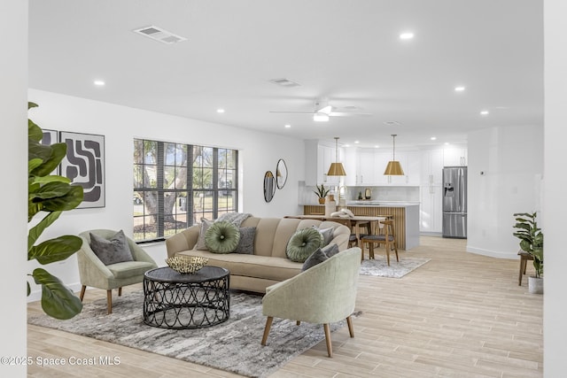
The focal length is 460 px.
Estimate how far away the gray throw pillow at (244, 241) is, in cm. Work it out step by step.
Edge pixels: (244, 227), (244, 254)
Physical span ≈ 34.7 cm
Span in the image = 254 - 227 = 27 px
Depth = focal length · physical span / span in the image = 460 · 34.7 / 27 = 591.2 cm
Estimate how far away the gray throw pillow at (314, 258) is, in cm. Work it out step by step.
Edge pixels: (301, 270), (326, 254)
Physical span ≈ 24.9 cm
Span in the image = √((326 - 301)² + (270 - 254)²) = 30 px
Depth = focal length · physical span / span in the image = 460 · 24.9 / 30 = 381.8 cm
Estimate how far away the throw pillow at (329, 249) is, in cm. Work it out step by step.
Edge pixels: (323, 253), (338, 245)
Physical span ≈ 14.7 cm
Span in the image = √((338 - 323)² + (253 - 245)²) = 17 px
Depth = focal length · physical span / span in the image = 460 · 14.7 / 17 = 397.8 cm
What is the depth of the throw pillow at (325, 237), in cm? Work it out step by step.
Edge pixels: (313, 227), (334, 227)
Physical span ≈ 25.0 cm
Span in the image = 334 - 313 = 21 px
Depth = focal length · physical span / span in the image = 460 · 25.0 / 21 = 547.6 cm
